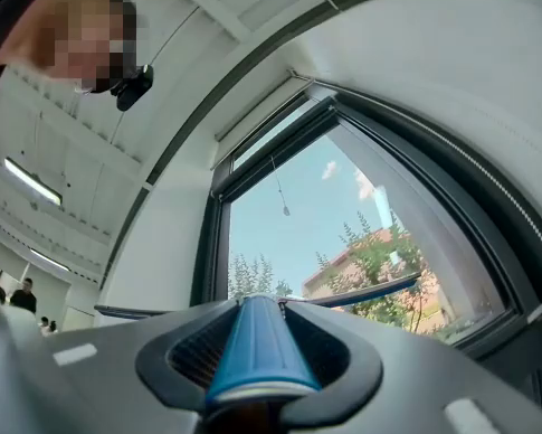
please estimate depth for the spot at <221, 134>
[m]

1.232 metres.

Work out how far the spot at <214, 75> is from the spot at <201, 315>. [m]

1.515 metres.

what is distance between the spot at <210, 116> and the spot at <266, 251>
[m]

1.157 metres.

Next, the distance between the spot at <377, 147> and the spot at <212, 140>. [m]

1.136 metres.

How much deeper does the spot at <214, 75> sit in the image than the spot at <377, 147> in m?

0.604 metres.

